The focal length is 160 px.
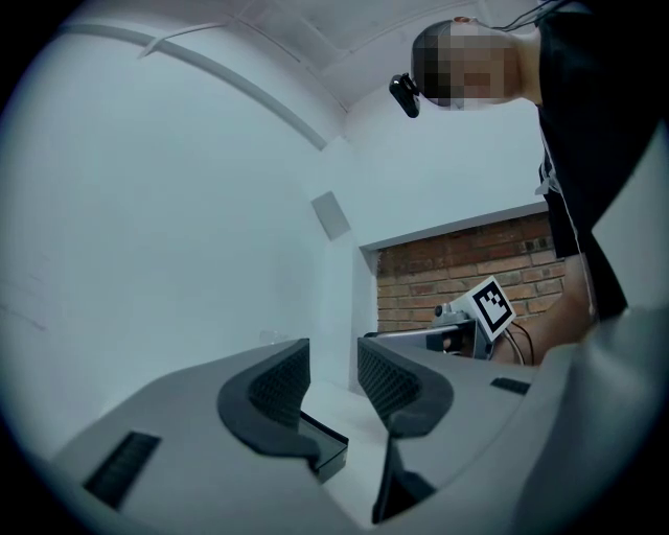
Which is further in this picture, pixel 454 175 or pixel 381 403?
pixel 454 175

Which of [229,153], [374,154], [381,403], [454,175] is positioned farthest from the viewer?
[374,154]

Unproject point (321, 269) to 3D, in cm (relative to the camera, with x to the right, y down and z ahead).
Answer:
(-6.3, 1.2, 77.3)

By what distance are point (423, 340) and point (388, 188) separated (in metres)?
0.77

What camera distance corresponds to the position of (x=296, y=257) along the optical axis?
67.7 centimetres

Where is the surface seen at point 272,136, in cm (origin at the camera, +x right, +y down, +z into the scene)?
(-31.5, -66.6, 63.9)

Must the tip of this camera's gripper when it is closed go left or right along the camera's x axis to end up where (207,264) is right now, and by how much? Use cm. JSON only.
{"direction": "left", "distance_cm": 40.1}

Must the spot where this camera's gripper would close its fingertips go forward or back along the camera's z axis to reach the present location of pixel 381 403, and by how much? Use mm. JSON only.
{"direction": "back", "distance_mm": 27}

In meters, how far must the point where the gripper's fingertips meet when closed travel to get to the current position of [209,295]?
0.49

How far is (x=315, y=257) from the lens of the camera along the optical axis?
2.479 feet

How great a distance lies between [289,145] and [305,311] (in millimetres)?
867

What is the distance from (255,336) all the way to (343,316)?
365 millimetres

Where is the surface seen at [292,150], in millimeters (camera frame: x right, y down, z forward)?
(-228, -630, 730)

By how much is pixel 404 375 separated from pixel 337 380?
0.70 m

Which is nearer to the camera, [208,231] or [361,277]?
[208,231]

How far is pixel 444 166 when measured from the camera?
55.8cm

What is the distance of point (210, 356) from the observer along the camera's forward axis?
14.62 inches

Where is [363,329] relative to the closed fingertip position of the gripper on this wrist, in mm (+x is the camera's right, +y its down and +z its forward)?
(127, 241, 588)

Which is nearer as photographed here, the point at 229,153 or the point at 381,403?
the point at 381,403

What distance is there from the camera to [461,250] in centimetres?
58.1

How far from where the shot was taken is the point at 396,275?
76.2cm

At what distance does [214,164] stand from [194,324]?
0.55 meters

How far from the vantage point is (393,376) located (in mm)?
75

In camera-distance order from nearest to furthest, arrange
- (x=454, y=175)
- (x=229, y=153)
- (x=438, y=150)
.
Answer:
1. (x=229, y=153)
2. (x=454, y=175)
3. (x=438, y=150)

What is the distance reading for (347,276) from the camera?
0.71 metres

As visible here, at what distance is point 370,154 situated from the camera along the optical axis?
2.825ft

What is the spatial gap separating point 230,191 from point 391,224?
67.2cm
